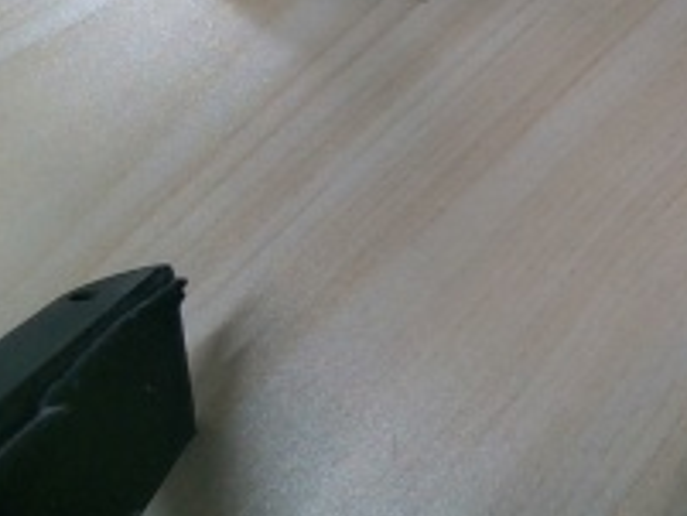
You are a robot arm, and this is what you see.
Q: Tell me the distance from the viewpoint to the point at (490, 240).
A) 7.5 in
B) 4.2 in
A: B)
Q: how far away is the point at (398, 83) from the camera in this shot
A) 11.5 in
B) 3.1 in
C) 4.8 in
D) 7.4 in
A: C)
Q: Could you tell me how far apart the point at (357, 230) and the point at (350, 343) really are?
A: 0.7 in
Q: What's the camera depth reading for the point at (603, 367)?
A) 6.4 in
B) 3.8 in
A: B)
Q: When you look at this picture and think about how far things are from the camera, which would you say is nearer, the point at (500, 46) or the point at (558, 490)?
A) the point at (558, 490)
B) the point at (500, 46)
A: A)
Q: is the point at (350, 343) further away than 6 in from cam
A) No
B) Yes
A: A)
